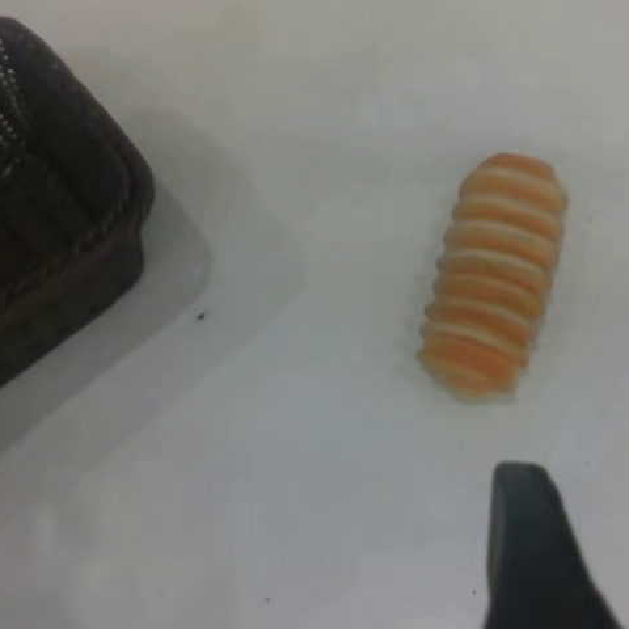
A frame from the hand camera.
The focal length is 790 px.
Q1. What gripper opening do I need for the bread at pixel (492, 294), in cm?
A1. ~6.3 cm

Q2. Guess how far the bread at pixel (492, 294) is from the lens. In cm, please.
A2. ~41.2 cm

